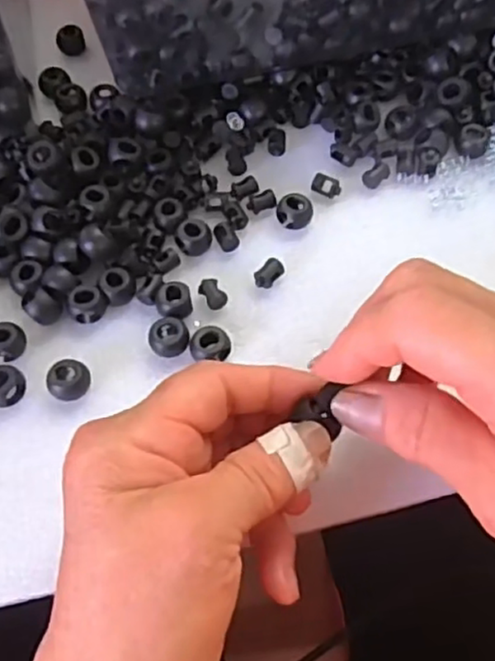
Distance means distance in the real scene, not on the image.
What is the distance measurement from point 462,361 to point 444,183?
0.600 ft

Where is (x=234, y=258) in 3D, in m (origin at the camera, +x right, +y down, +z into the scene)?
(-0.006, -0.035, 0.322)

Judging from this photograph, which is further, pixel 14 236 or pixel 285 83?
pixel 285 83

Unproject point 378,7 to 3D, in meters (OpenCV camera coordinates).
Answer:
(0.069, -0.170, 0.342)

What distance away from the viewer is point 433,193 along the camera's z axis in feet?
1.090

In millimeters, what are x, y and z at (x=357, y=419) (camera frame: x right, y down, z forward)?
(36, 29, 216)

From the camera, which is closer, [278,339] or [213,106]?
[278,339]

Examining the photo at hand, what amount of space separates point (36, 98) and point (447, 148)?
0.760 ft

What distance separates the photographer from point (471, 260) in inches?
12.31

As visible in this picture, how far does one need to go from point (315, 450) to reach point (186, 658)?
7.5 cm

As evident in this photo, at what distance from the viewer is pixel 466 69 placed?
35.9 centimetres

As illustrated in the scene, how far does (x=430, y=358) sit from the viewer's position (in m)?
0.183

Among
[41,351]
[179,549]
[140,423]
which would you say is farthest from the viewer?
[41,351]

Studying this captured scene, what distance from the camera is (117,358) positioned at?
297mm

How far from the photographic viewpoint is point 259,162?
0.346 metres

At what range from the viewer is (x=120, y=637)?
0.586 ft

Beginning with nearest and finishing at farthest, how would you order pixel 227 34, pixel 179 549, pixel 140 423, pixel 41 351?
pixel 179 549
pixel 140 423
pixel 41 351
pixel 227 34

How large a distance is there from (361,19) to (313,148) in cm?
7.3

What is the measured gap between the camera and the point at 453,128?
34.4cm

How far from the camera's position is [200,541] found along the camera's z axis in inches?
7.28

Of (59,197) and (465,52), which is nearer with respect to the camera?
(59,197)

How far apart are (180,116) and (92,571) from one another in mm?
242

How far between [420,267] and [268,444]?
0.077m
